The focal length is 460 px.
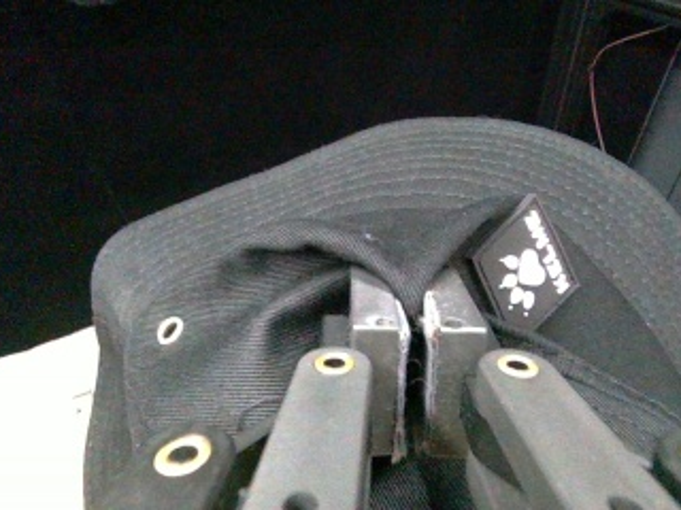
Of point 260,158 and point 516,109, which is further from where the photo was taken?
point 516,109

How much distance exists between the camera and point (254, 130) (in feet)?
3.343

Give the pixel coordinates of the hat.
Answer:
[413,213]

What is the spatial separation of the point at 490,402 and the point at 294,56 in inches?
39.06

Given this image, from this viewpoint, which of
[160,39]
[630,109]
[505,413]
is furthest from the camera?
[630,109]

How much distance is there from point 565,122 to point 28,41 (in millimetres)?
1232

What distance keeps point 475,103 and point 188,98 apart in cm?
72.3

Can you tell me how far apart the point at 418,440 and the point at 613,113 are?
1376 mm

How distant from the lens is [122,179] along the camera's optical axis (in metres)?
0.966

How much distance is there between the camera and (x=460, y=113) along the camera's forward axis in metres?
1.208

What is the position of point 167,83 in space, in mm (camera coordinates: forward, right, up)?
(889, -331, 327)

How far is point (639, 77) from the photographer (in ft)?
3.629

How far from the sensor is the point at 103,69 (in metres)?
0.830

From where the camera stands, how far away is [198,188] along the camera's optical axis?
1.048 metres

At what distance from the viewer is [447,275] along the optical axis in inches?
3.91

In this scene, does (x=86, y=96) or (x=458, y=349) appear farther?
(x=86, y=96)

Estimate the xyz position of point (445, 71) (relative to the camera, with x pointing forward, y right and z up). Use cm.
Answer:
(111.5, 25.6, 44.8)

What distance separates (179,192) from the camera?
3.399ft
